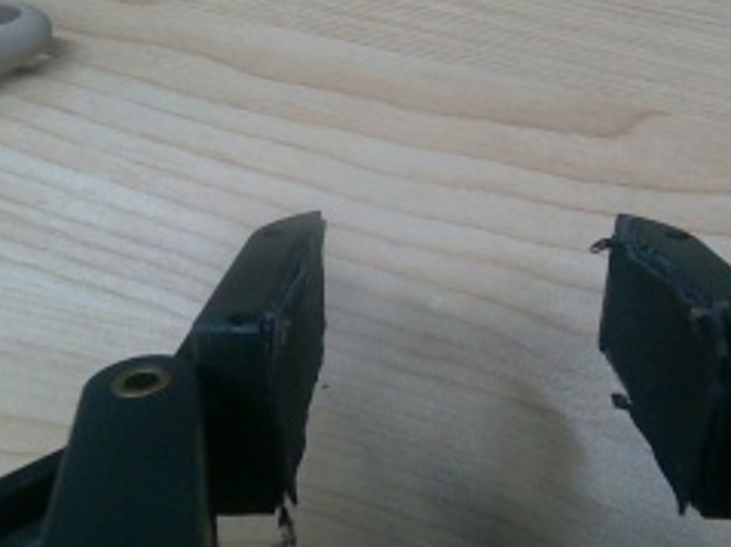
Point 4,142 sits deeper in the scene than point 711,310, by 8 centimetres.
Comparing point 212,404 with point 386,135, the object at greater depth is point 386,135.
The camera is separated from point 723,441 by 7 centimetres.
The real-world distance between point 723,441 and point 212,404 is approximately 6 centimetres.
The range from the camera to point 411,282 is 13 centimetres.
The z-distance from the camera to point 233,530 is 11 centimetres.
